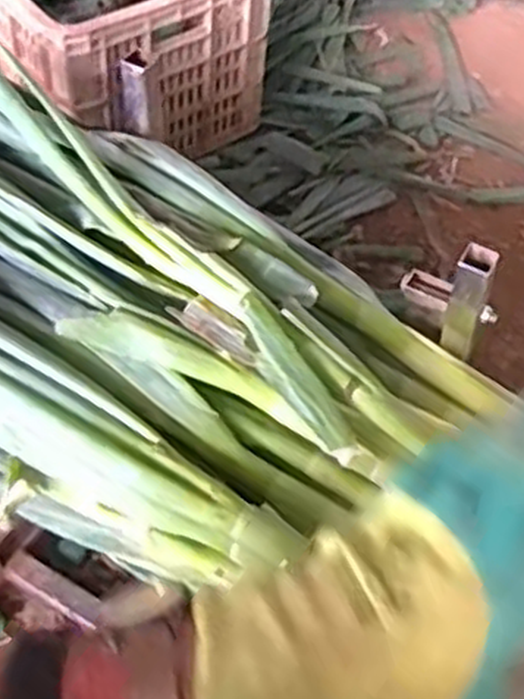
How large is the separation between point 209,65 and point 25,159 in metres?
0.488

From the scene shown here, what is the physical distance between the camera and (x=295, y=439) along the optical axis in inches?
26.00

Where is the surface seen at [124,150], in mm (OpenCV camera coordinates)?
(-125, -182, 761)

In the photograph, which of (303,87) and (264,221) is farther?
(303,87)

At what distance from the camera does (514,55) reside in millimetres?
1542

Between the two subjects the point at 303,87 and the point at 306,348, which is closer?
the point at 306,348

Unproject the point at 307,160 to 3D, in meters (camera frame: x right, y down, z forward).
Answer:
(0.072, -0.297, 1.307)

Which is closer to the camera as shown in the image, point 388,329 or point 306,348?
point 306,348

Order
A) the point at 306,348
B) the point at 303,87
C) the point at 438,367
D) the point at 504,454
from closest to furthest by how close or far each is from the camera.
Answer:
the point at 504,454 < the point at 306,348 < the point at 438,367 < the point at 303,87

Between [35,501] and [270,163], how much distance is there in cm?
71.0

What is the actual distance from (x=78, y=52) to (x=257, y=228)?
449 mm

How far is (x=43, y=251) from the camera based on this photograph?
2.328 ft

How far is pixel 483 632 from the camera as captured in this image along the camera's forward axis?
1.018ft

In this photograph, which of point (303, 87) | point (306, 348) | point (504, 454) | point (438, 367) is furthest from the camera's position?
point (303, 87)

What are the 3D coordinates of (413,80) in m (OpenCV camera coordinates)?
(0.268, -0.477, 1.447)

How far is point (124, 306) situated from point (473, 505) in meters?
0.390

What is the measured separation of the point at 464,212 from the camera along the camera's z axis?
1297 millimetres

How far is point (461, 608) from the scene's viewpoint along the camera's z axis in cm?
31.3

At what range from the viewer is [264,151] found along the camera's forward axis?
1.311 metres

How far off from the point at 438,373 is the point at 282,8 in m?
0.973

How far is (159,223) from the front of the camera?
69.4 centimetres

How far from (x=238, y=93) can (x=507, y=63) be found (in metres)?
0.578

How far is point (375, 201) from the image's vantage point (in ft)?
4.202
